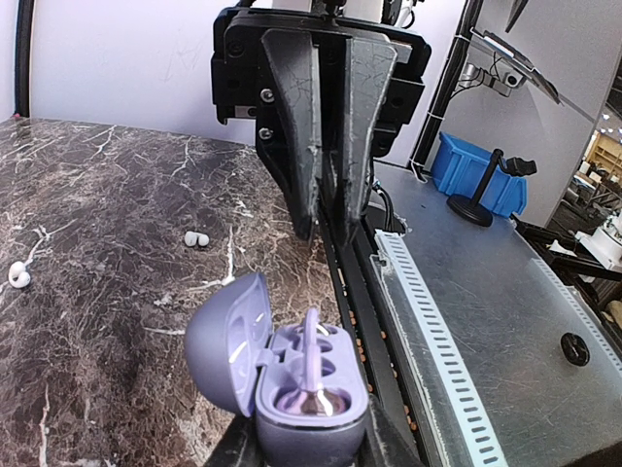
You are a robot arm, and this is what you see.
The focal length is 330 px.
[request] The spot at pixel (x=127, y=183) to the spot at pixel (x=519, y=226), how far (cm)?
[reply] 79.6 centimeters
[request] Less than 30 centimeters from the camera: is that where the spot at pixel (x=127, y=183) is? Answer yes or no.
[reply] no
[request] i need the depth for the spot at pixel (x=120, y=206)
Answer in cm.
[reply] 38.0 centimeters
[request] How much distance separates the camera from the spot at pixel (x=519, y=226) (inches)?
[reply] 26.3 inches
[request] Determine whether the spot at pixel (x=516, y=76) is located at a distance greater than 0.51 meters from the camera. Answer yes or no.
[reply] yes
